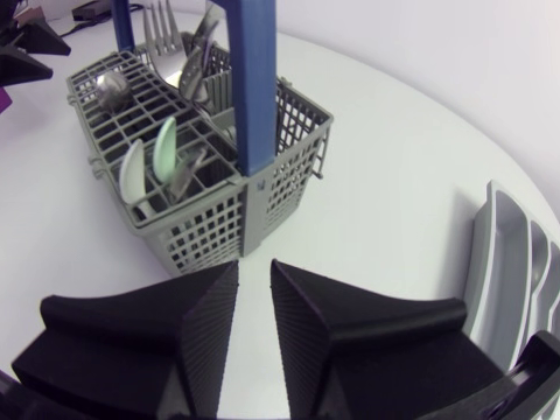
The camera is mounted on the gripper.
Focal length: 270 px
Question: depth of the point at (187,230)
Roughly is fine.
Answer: Approximately 150 mm.

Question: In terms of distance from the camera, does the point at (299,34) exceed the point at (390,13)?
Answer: Yes.

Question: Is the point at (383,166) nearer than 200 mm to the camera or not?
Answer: No.

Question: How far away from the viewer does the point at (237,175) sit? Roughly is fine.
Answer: Approximately 157 mm.

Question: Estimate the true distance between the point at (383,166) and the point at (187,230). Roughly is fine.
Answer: Approximately 271 mm.

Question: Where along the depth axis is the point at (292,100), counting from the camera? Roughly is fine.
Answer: Approximately 204 mm.

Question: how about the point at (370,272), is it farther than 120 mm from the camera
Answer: Yes.

